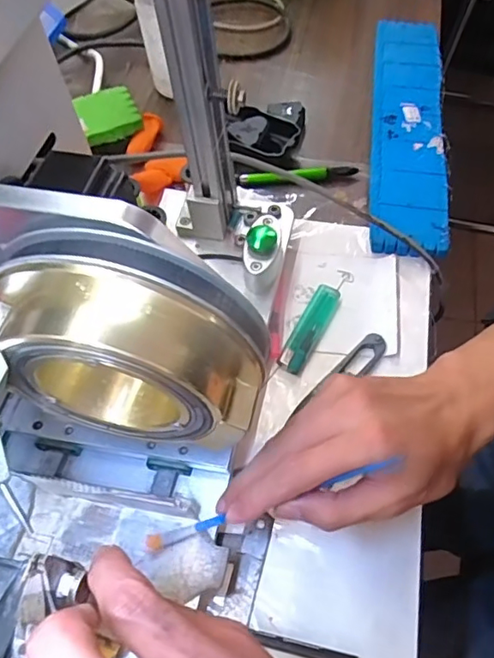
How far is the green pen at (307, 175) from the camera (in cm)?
51.5
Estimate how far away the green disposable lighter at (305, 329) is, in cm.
42.2
